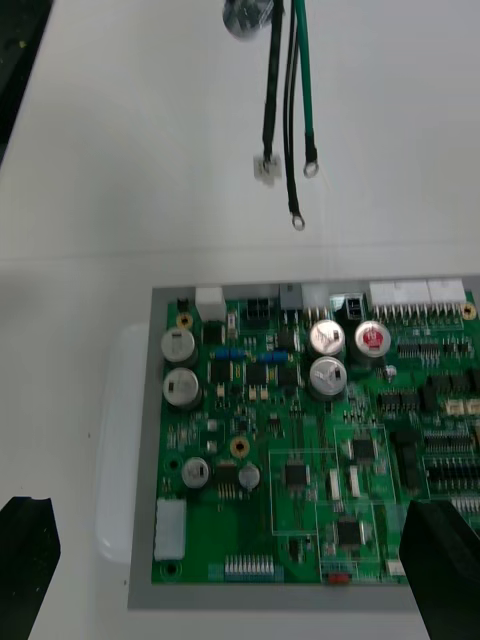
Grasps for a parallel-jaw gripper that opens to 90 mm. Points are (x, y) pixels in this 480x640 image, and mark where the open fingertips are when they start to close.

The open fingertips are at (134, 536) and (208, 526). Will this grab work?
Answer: Yes

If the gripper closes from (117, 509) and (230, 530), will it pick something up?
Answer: Yes

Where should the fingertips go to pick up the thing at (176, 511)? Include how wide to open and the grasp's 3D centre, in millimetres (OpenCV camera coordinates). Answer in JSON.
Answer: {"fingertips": [[133, 527], [209, 529]], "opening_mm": 36, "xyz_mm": [-29, 96, 180]}

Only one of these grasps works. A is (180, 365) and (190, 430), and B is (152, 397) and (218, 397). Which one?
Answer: B

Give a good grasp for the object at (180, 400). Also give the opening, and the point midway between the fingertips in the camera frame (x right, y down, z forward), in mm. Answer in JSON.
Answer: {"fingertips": [[139, 387], [234, 397]], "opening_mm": 50, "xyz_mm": [-25, 37, 202]}

